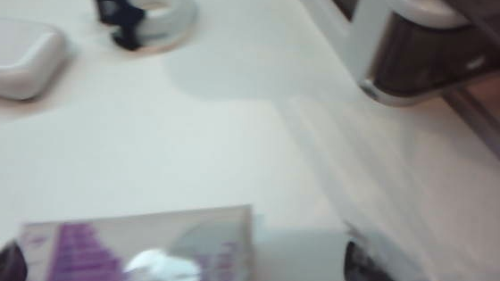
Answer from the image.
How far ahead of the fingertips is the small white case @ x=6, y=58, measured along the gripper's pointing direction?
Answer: 112 millimeters or so.
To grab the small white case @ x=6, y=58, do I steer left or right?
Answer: I'm going with left.
